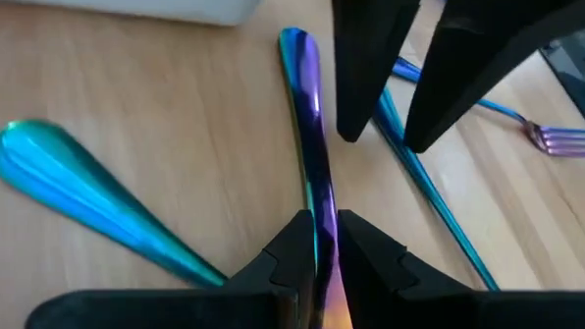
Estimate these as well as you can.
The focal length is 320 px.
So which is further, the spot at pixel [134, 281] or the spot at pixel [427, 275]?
spot at pixel [134, 281]

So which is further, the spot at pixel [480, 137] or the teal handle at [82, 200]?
spot at pixel [480, 137]

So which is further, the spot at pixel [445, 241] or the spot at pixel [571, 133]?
spot at pixel [571, 133]

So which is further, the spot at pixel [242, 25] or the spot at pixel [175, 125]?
spot at pixel [242, 25]

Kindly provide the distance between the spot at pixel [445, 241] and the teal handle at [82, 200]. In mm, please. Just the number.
136

